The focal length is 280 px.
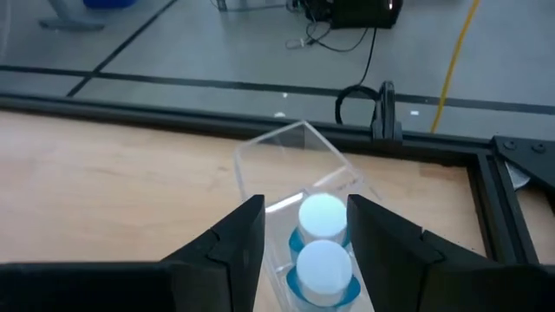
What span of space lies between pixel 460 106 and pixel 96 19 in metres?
3.127

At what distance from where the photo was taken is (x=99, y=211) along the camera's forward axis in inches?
9.92

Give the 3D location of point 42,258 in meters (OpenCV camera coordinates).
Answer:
(-0.195, 0.084, 0.227)

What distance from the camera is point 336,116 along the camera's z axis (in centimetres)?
142.8

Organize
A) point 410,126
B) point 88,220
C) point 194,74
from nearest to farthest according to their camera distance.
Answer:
point 88,220, point 410,126, point 194,74

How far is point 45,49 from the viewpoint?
233.8 cm

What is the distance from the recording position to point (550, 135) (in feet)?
4.151

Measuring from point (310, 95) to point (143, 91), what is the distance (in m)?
1.085

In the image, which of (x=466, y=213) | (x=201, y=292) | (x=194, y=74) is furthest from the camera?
(x=194, y=74)

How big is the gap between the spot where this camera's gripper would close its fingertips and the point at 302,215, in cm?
2.0

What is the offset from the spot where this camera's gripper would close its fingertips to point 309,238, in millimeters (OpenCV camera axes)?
(3, 18, 16)

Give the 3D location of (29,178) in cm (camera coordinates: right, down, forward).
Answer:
(-25.7, 2.3, 28.5)

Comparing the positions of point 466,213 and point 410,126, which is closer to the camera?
point 466,213

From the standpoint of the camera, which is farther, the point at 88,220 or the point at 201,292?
the point at 88,220

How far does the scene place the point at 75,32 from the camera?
8.212 ft

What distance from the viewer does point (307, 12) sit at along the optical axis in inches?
87.60

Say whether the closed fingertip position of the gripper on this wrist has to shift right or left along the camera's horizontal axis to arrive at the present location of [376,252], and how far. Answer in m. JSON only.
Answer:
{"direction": "right", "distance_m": 0.017}

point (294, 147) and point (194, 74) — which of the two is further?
point (194, 74)

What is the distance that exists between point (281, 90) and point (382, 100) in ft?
4.752

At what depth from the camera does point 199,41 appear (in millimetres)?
2166

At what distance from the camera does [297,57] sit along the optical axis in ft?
6.154

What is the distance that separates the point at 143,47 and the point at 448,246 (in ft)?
8.421

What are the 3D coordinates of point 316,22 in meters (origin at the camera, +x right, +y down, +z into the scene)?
(0.289, -1.052, 2.163)

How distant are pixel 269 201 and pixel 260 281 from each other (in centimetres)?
6.6

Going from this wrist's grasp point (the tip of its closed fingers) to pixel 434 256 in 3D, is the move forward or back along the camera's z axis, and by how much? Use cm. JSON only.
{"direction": "back", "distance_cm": 5.0}

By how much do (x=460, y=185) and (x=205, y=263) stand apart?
9.62 inches

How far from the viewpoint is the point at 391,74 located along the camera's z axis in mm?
1668
